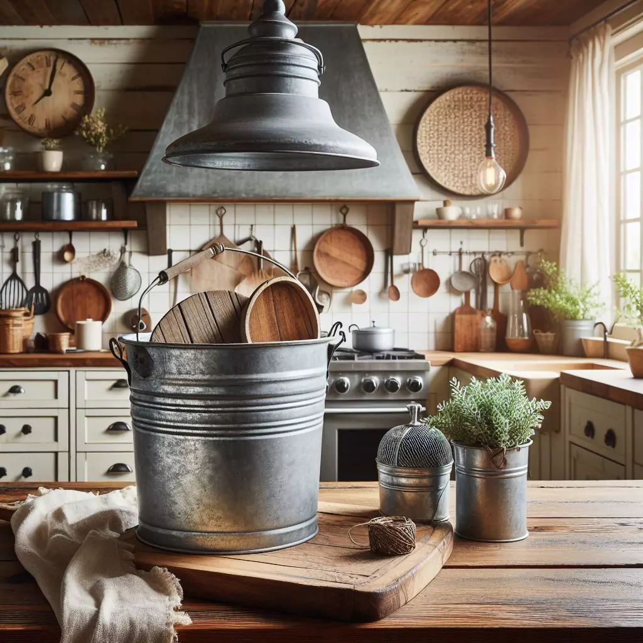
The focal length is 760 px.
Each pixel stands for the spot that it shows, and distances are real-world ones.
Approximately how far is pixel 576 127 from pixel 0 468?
11.3 ft

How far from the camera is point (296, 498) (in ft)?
3.78

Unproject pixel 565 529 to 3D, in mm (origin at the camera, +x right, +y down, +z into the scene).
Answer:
(406, 346, 1269)

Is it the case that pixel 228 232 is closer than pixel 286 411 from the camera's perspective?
No

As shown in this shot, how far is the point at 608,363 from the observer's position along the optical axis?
3.57 m

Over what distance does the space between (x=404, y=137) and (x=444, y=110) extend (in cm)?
27

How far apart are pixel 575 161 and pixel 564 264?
55 centimetres

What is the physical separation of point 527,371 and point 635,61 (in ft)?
5.69

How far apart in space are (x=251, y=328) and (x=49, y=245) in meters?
3.36

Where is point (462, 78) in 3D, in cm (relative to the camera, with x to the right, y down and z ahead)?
(82, -140, 441)

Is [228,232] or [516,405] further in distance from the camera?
[228,232]

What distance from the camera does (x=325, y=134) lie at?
4.11 feet

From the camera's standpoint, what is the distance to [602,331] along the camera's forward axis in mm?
4047

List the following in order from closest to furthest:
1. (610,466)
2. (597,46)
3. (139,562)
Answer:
(139,562)
(610,466)
(597,46)

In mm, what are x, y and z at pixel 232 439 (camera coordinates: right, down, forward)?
(-128, 169, 1095)

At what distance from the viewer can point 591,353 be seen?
3.89m

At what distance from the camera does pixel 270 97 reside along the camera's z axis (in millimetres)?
1290

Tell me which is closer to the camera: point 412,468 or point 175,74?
point 412,468

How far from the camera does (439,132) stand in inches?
171

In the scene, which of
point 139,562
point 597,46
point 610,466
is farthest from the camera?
point 597,46

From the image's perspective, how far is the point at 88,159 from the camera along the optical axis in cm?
417

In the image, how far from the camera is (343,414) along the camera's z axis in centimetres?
364

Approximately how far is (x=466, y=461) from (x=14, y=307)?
3.56 m
